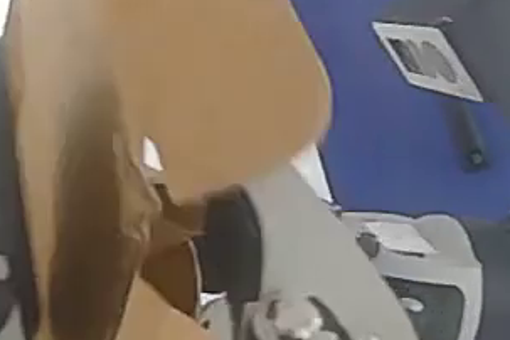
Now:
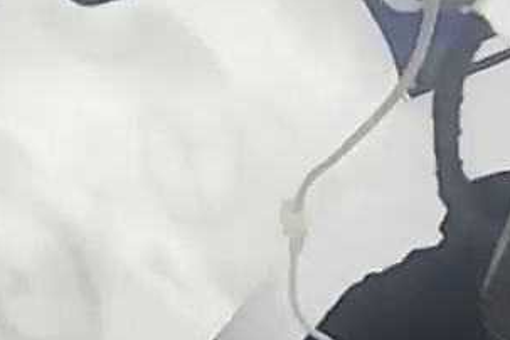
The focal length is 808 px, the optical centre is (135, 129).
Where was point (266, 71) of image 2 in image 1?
out of view
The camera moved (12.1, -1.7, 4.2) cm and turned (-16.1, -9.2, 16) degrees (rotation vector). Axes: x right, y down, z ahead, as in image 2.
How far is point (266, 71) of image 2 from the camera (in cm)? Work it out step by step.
In image 1: out of view, so can't triangulate
Depth ≈ 43.2 cm
